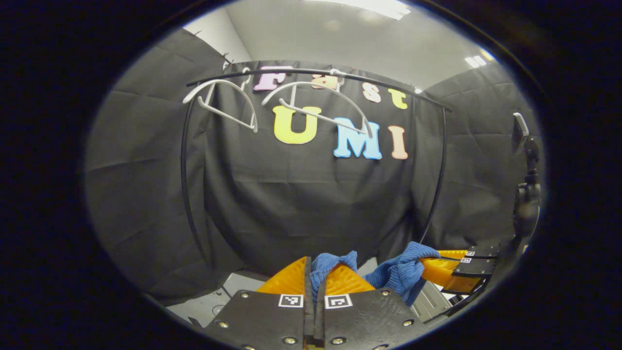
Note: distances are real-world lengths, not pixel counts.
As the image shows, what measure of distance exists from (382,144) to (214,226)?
4.488ft

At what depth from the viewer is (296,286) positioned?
0.255 ft

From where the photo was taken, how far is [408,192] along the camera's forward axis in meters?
1.07

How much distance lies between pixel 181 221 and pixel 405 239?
1.70m

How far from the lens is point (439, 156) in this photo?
1.07m

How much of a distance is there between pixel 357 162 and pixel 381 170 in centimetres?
20.3

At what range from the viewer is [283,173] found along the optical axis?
0.90 meters

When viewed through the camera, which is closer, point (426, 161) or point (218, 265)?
point (218, 265)

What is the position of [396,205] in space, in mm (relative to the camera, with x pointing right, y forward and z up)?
(665, 1054, -251)

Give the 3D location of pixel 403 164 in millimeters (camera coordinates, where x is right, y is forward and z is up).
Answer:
(738, 1076, 119)

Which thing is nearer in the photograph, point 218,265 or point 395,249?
point 218,265

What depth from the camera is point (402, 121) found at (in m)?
1.09

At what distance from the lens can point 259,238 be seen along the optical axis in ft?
2.92

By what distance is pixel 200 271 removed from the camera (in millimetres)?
671

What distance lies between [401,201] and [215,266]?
5.032 feet

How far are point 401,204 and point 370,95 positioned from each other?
103.3 cm

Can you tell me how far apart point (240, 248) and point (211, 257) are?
25.1 cm

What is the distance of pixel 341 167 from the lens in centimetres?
95.9

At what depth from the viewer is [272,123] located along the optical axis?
0.94 m

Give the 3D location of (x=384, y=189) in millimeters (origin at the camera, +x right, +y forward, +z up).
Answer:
(518, 1010, -97)
